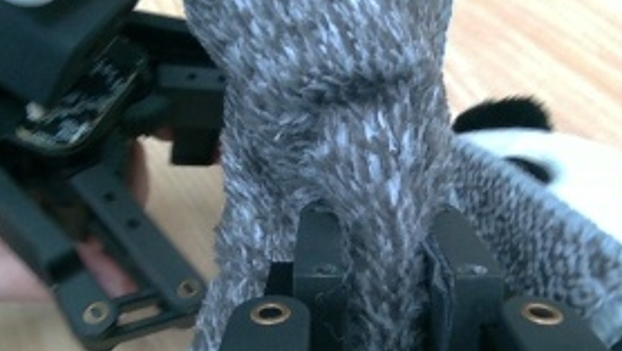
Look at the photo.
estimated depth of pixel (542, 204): 90 millimetres
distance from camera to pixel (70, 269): 128 millimetres
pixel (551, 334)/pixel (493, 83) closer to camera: pixel (551, 334)
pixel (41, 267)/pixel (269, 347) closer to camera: pixel (269, 347)
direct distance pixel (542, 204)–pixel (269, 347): 59 millimetres
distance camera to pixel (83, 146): 141 millimetres
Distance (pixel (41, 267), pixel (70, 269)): 7 millimetres
